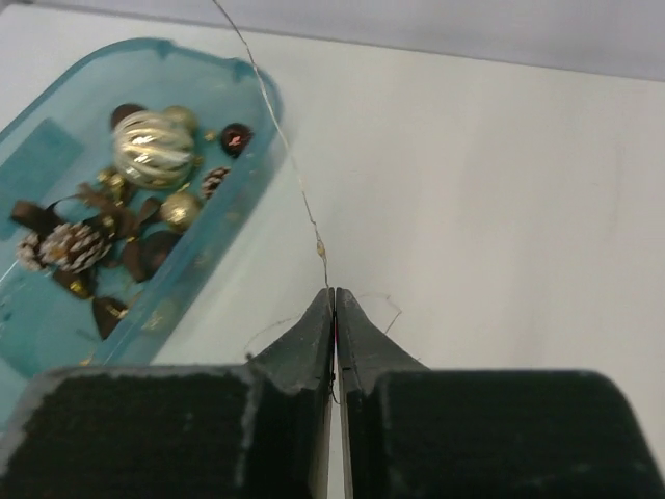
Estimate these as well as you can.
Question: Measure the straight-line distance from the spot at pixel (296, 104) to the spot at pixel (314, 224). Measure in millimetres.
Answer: 160 mm

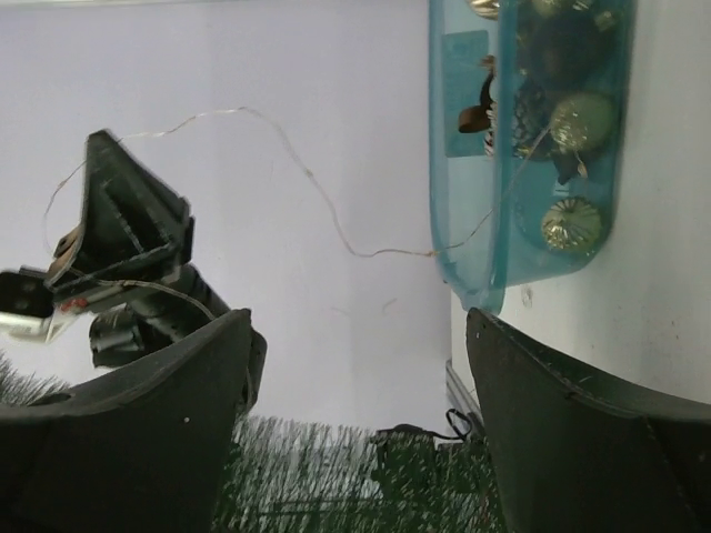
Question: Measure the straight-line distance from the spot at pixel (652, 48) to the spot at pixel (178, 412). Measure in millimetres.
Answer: 288 mm

